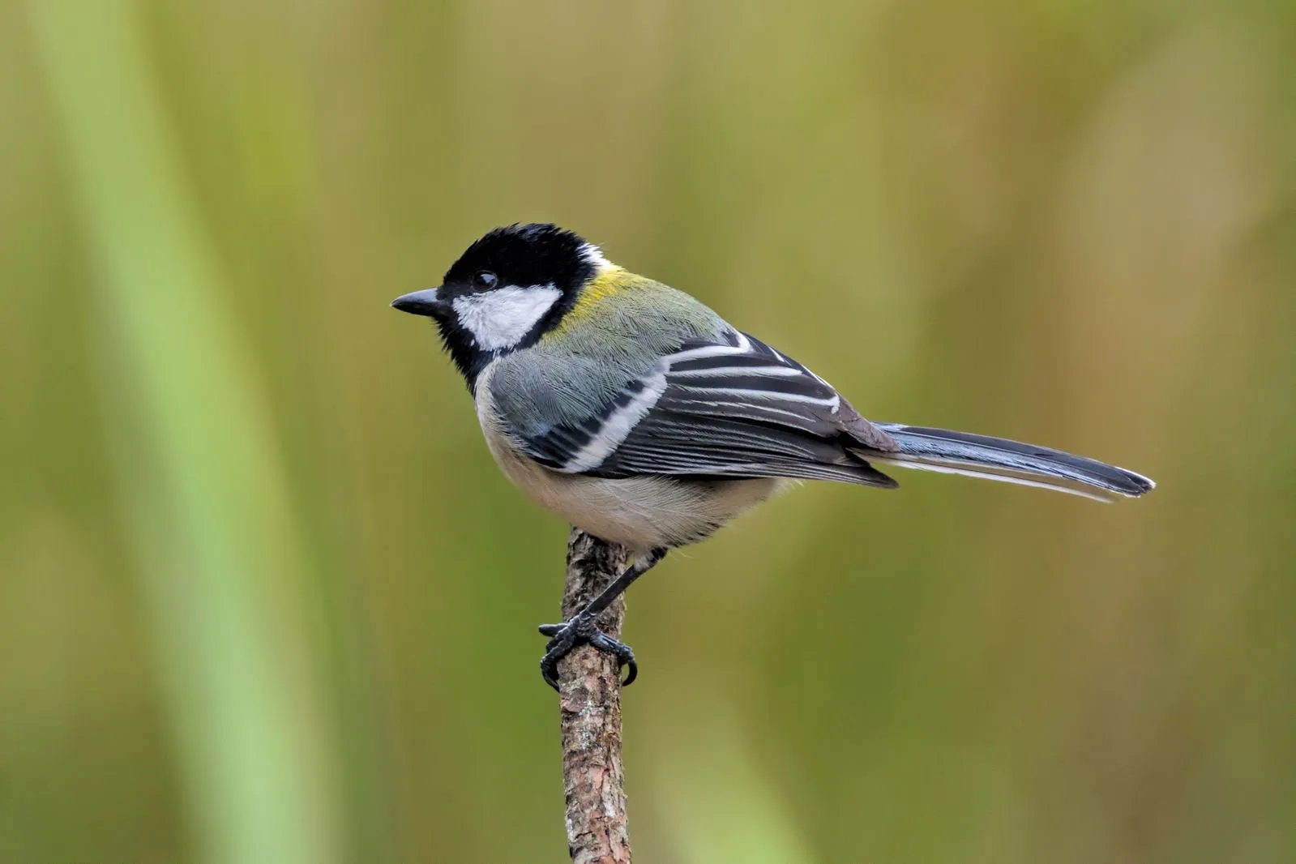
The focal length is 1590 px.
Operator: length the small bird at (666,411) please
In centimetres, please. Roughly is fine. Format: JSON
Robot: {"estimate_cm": 13}
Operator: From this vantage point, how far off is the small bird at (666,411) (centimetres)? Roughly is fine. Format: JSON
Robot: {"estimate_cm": 26}
